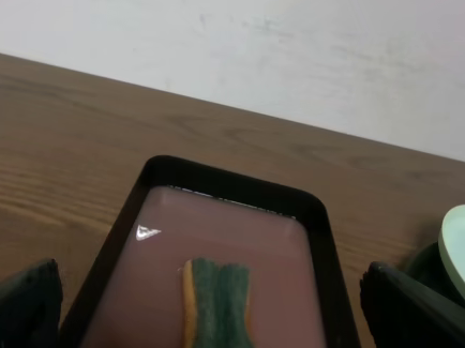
the small tray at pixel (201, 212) forward offset from the jaw tips along the approach axis - 9.0 in.
required lateral move for the small tray - Left.
